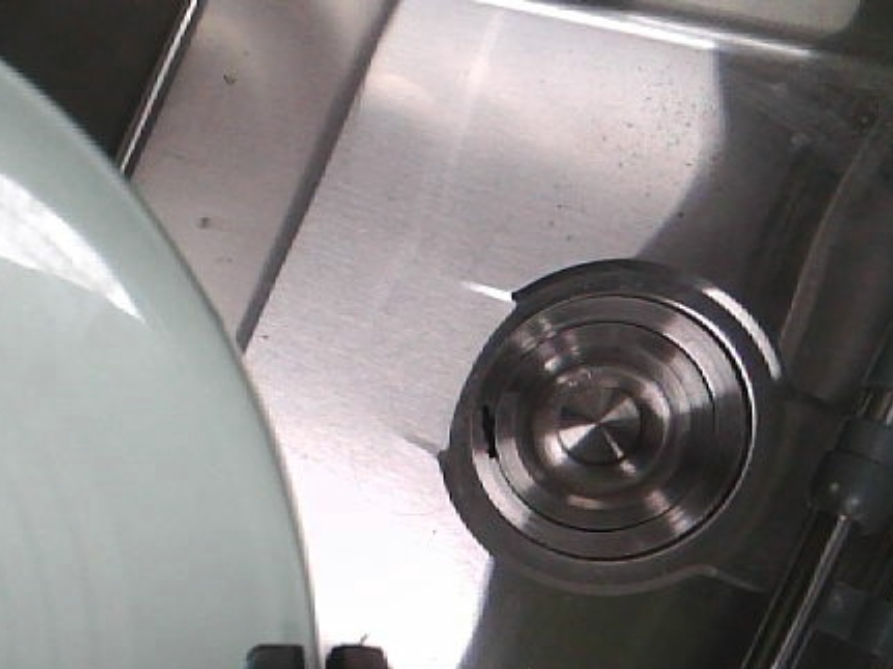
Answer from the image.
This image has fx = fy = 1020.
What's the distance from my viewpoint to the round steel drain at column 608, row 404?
Looks like 16.5 in.
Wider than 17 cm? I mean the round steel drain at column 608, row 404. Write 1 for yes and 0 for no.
0
